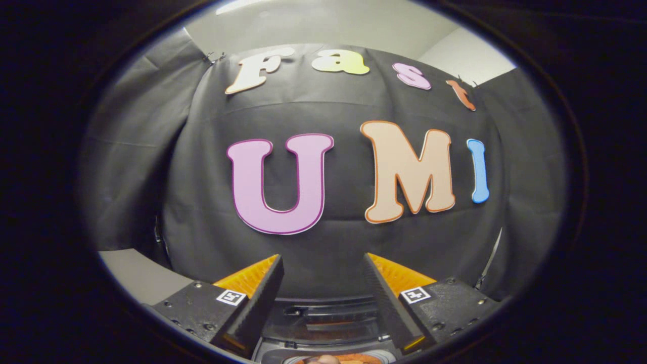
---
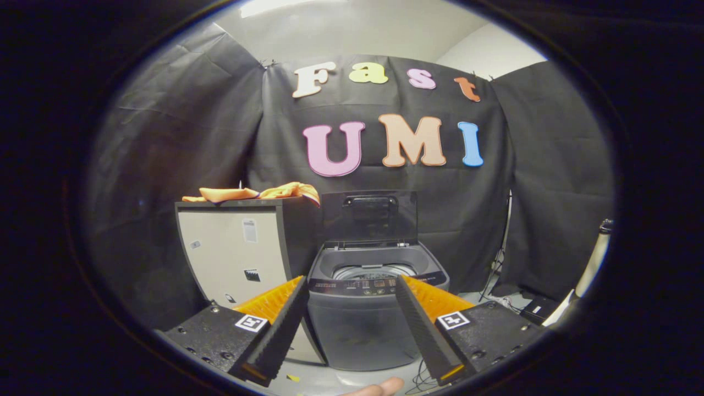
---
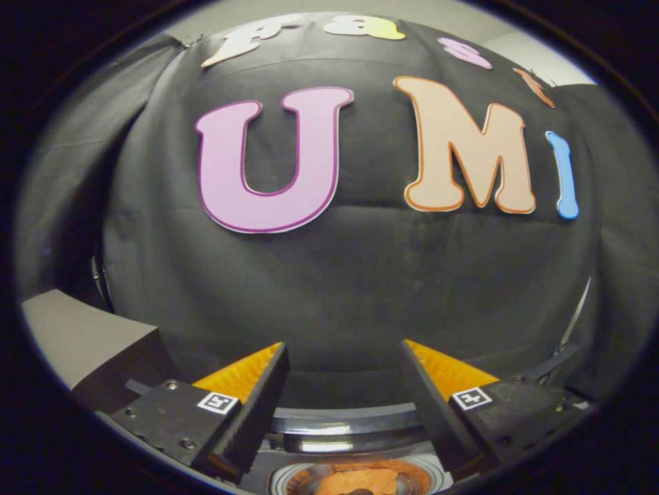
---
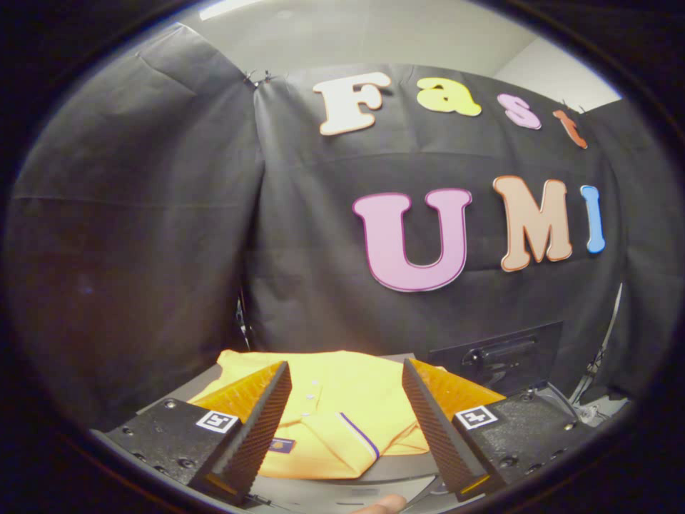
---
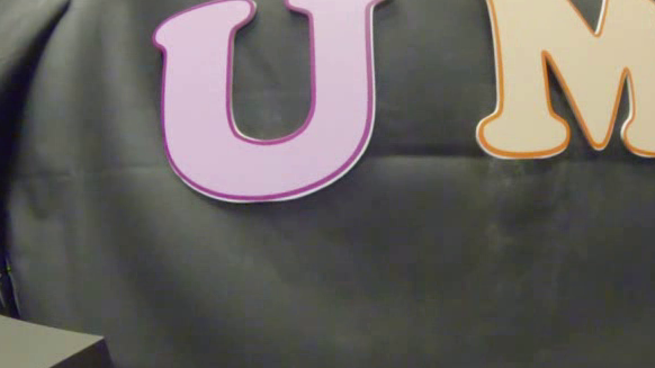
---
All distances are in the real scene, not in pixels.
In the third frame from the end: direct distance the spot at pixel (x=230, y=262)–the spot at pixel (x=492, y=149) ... 42 centimetres.
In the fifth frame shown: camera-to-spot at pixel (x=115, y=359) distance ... 31 centimetres.
